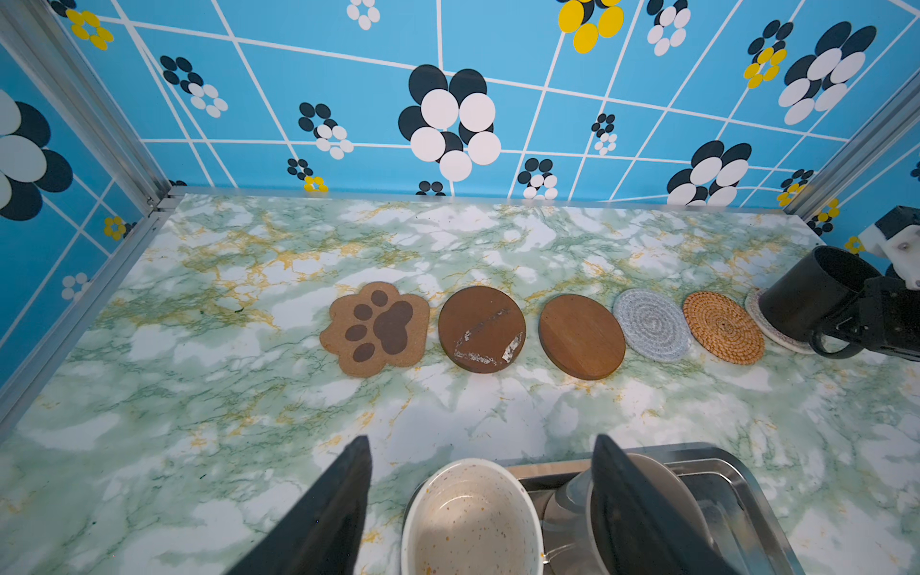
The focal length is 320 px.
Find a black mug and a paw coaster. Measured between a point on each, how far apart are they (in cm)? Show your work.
Black mug: at (813, 293), depth: about 40.5 cm
Paw coaster: at (375, 328), depth: about 38.3 cm
Gap in the image plane: about 54.5 cm
Depth gap = 40.5 - 38.3 = 2.2 cm
Straight-line distance = sqrt(gap in the image plane^2 + depth gap^2) = sqrt(54.5^2 + 2.2^2) = 54.5 cm
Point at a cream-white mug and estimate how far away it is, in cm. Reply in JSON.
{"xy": [470, 518], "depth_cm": 28.2}
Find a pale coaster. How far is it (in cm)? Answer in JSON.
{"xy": [782, 339], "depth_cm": 43.9}
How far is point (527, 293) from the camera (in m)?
0.450
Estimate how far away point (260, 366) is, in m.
0.348
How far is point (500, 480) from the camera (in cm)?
23.5
